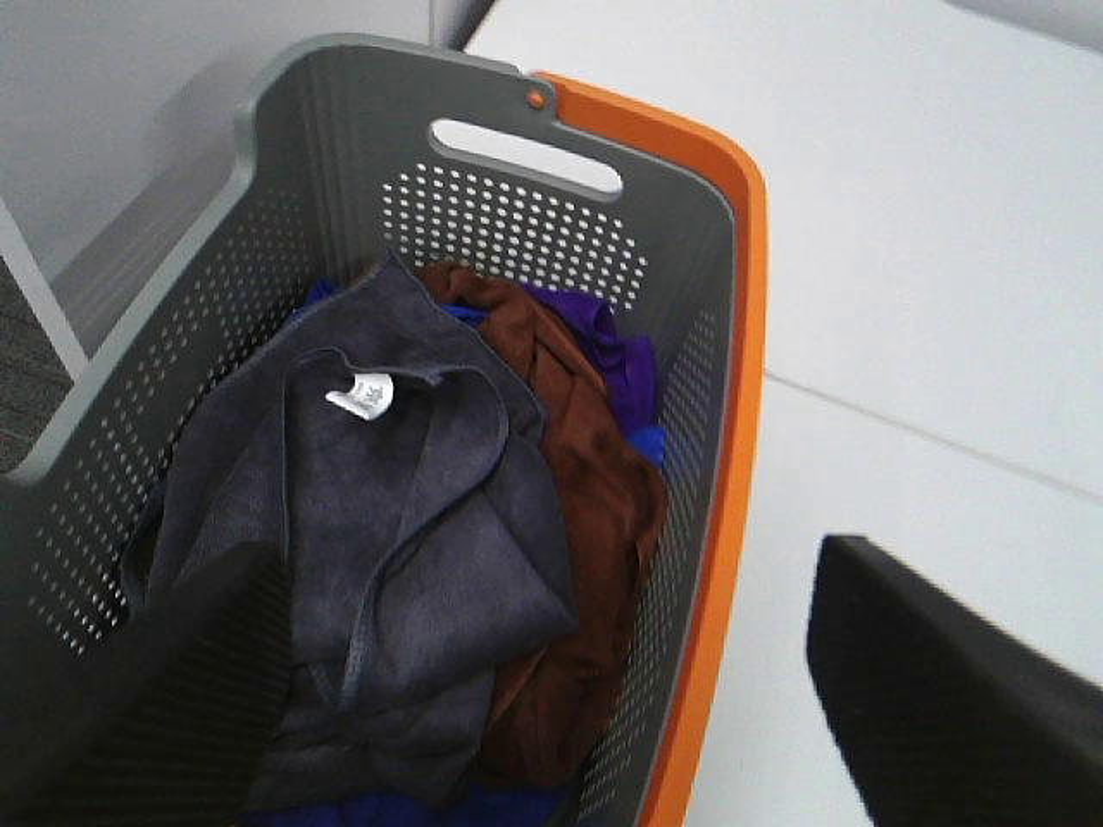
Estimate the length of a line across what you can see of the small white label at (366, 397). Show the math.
True size: about 3.3 cm
Edges: (326, 397), (393, 397)
Apparent size = 393 - 326 = 67 px
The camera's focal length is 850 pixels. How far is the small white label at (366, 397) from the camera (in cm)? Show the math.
Distance = focal length * true size / apparent size = 850 * 3.3 / 67 = 41.9 cm
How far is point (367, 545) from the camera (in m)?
0.411
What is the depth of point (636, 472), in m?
0.458
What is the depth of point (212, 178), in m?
0.541
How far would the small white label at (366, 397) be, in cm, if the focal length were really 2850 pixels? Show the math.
Distance = focal length * true size / apparent size = 2850 * 3.3 / 67 = 140.4 cm
